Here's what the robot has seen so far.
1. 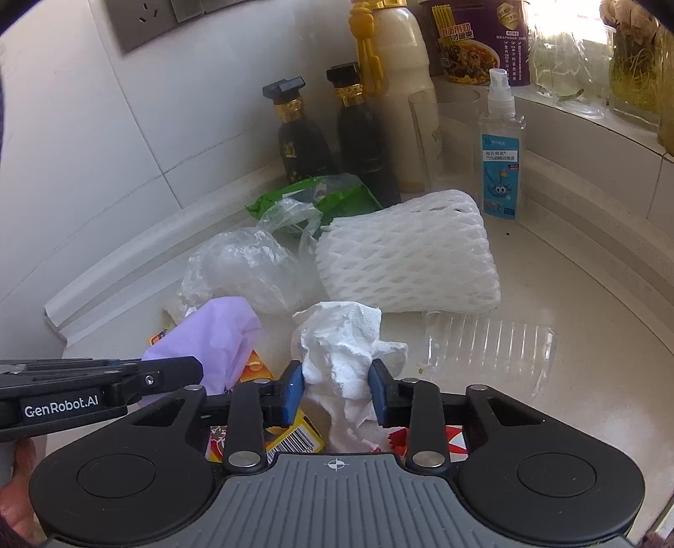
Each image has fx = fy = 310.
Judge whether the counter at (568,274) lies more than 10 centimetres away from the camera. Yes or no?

Yes

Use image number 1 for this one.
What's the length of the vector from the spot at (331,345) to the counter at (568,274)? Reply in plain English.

Going straight from the spot at (331,345) to the counter at (568,274) covers 20.2 centimetres.

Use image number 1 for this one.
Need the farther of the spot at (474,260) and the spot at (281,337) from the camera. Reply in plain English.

Looking at the spot at (474,260) and the spot at (281,337), the one further back is the spot at (281,337).

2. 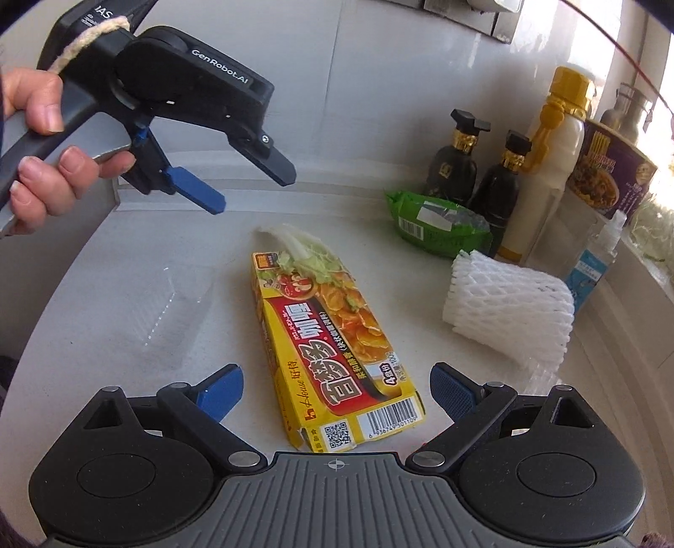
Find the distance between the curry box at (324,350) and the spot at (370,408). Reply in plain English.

distance from the curry box at (324,350) to the spot at (370,408) is roughly 4.6 centimetres

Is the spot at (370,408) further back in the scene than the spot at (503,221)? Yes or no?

No

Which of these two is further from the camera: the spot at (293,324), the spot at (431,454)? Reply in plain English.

As for the spot at (293,324) and the spot at (431,454), the farther away is the spot at (293,324).

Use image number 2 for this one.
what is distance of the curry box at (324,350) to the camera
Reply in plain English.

The depth of the curry box at (324,350) is 19.2 centimetres.

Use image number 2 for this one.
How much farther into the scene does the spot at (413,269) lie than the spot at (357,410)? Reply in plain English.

The offset in depth of the spot at (413,269) relative to the spot at (357,410) is 14.3 centimetres.

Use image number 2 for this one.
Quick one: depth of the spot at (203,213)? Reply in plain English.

The spot at (203,213) lies at roughly 32.3 centimetres from the camera.

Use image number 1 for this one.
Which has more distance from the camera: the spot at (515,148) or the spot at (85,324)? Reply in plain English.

Given the spot at (85,324) and the spot at (515,148), the farther one from the lens is the spot at (85,324).

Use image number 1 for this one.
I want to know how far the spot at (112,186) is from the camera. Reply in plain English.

The distance from the camera to the spot at (112,186) is 26.1 centimetres.

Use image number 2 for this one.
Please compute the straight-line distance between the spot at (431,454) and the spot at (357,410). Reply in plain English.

As the crow flies, the spot at (431,454) to the spot at (357,410) is 11.2 centimetres.

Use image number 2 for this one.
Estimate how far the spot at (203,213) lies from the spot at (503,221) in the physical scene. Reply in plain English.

The actual distance between the spot at (503,221) and the spot at (203,213) is close to 33.0 centimetres.

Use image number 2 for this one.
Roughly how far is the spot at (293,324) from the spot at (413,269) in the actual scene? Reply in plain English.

The spot at (413,269) lies at a distance from the spot at (293,324) of about 15.5 centimetres.

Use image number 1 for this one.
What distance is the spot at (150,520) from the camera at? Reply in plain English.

Relative to the camera, the spot at (150,520) sits at a depth of 3.5 centimetres.

